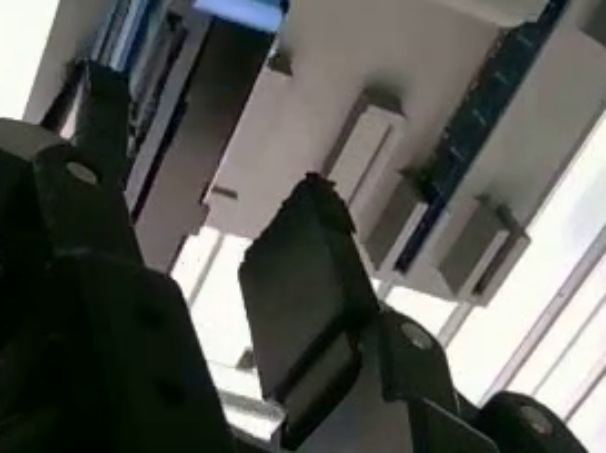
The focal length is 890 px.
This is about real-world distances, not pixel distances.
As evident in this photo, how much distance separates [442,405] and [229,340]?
296 mm

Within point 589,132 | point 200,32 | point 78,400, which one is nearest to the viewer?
point 78,400

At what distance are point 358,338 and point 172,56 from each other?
0.253 feet

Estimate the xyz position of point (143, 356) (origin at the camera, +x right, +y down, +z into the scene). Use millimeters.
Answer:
(-15, 12, 81)

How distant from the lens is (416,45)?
0.339 meters

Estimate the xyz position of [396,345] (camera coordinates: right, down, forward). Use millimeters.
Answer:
(12, 16, 120)

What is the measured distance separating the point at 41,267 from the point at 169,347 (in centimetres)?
2.1

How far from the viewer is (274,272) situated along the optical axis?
0.485 feet

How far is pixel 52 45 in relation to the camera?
1.041ft

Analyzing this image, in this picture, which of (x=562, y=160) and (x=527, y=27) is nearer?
(x=527, y=27)

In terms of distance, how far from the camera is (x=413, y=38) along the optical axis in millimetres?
338

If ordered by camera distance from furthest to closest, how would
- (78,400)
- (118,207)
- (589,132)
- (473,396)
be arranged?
1. (473,396)
2. (589,132)
3. (118,207)
4. (78,400)

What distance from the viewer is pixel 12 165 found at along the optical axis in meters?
0.108

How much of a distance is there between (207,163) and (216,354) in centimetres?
23.2

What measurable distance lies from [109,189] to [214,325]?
0.956 feet

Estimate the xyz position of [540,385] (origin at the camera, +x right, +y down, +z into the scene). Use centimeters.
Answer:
(11.1, 7.6, 44.6)

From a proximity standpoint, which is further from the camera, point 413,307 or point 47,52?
point 413,307

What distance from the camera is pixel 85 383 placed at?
0.079m

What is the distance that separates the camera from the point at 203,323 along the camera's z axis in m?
0.395

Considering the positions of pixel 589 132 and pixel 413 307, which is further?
pixel 413 307

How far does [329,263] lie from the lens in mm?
135

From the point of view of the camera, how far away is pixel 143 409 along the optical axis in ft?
0.246

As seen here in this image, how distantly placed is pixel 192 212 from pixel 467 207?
20.9 cm
